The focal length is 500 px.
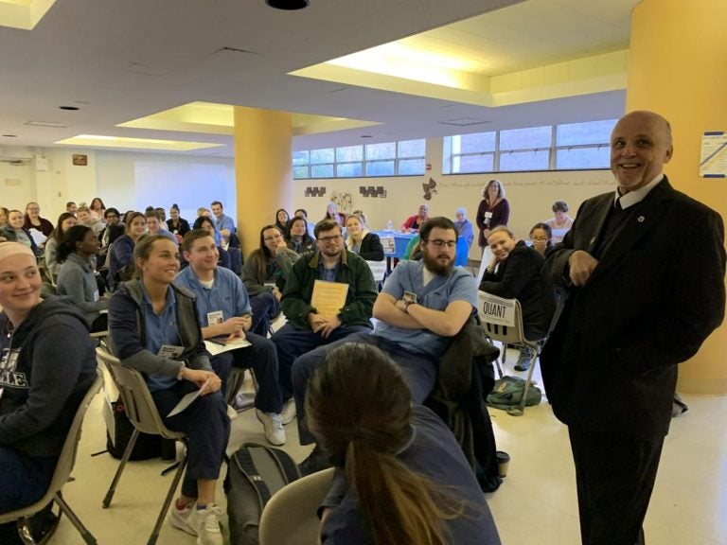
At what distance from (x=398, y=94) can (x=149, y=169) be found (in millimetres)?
10604

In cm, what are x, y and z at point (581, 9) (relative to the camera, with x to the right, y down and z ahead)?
(189, -227, 436)

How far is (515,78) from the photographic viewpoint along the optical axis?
6.38m

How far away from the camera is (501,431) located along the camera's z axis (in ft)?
10.2

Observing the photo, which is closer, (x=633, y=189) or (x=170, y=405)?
(x=633, y=189)

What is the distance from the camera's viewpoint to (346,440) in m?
0.87

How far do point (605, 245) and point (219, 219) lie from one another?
744cm

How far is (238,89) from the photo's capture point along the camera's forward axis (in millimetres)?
5367

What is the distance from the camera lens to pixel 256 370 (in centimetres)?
298

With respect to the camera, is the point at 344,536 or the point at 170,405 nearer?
the point at 344,536

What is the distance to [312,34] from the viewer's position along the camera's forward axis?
3.58 meters

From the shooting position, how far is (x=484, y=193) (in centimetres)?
761

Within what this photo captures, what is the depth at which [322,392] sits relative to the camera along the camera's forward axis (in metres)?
0.91

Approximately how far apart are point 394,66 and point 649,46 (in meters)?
2.96

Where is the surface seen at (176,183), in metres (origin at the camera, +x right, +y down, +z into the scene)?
(-5.46, -2.61, 14.72)

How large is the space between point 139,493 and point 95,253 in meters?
1.96

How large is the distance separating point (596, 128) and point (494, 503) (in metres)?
7.98

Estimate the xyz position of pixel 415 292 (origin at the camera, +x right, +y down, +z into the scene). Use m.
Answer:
(0.27, 0.11, 2.67)

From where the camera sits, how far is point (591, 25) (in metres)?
4.71

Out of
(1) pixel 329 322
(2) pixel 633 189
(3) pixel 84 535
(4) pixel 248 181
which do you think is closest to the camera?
(2) pixel 633 189

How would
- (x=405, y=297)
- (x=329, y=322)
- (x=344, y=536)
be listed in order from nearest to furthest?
(x=344, y=536)
(x=405, y=297)
(x=329, y=322)

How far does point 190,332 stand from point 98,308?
1565 mm

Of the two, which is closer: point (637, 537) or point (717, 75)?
point (637, 537)
